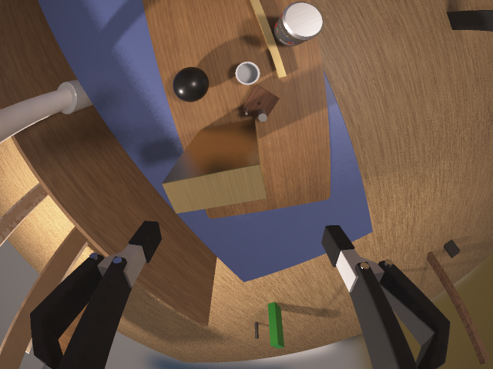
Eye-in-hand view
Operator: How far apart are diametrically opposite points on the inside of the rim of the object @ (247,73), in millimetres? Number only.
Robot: 41
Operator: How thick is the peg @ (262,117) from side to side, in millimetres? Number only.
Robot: 16
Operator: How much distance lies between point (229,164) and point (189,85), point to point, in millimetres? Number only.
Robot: 195
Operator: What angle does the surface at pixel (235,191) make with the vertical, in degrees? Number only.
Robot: 90
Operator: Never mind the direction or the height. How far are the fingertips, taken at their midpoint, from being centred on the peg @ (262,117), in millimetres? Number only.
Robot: 30
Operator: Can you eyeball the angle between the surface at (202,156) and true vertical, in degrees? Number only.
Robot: 0
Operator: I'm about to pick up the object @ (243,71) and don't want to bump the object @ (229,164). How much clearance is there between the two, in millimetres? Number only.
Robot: 77
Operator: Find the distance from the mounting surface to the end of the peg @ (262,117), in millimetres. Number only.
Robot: 51
